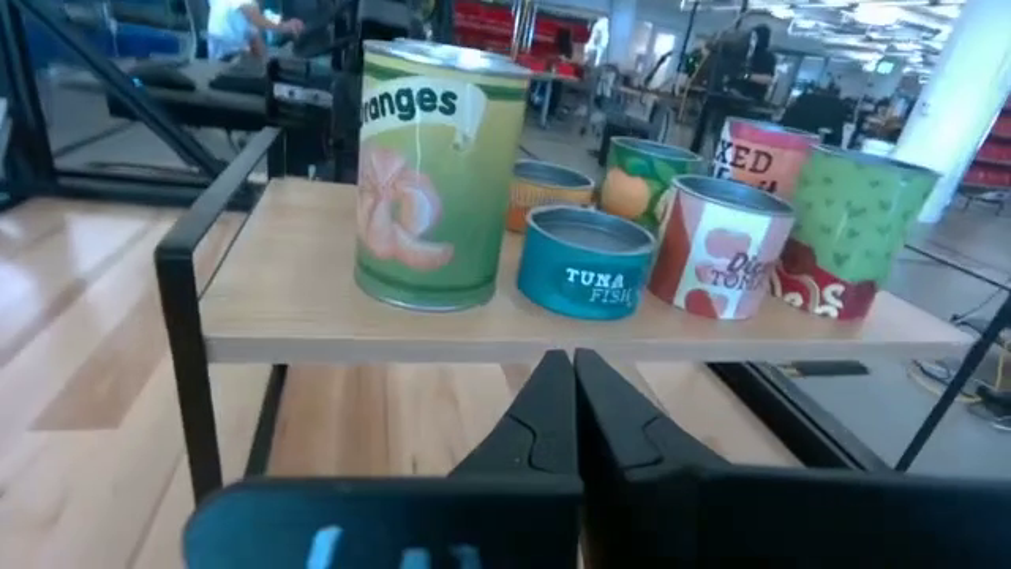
**Quick one: in the image, is the green can at x=444, y=92 down or up from the low tuna can at x=588, y=250?**
up

**Is the low tuna can at x=588, y=250 small enough across to fit between gripper fingers set to 30 mm? (Y/N)**
N

